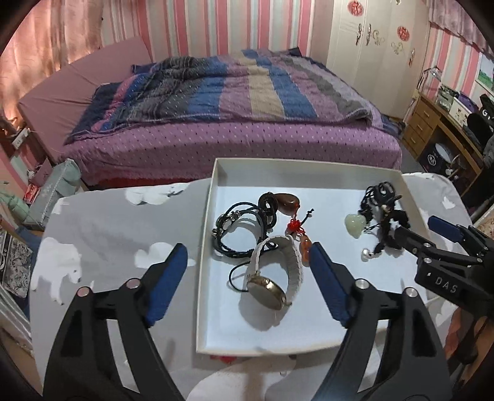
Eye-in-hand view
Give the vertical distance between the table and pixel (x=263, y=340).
0.0 cm
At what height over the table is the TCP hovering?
8.4 cm
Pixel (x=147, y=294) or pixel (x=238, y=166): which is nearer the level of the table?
Pixel (x=238, y=166)
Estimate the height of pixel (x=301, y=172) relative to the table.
1.6 cm
